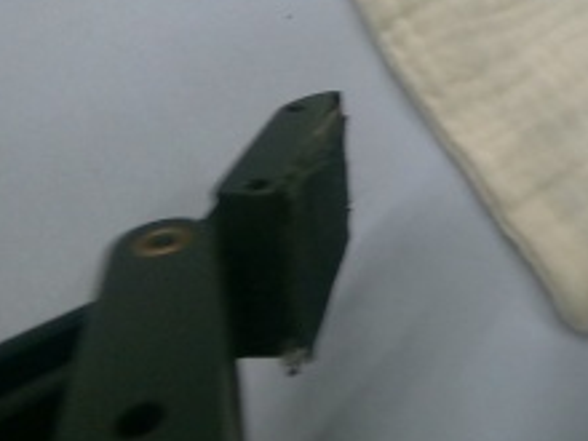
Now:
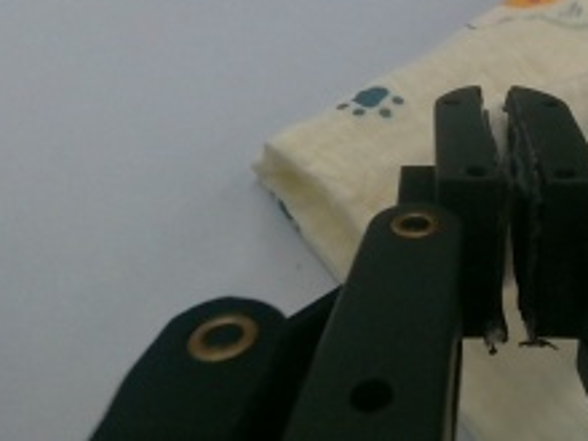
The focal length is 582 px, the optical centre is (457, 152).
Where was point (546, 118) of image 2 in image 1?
on the gripper
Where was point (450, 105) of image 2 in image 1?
on the gripper
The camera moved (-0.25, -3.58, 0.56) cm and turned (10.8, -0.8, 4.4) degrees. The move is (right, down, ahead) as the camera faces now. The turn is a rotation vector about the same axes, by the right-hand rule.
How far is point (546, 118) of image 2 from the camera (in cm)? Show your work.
In image 1: it moves with the camera, so can't triangulate
Depth by eye ≈ 10.3 cm
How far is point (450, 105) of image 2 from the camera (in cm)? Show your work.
In image 1: it moves with the camera, so can't triangulate
Depth by eye ≈ 11.5 cm
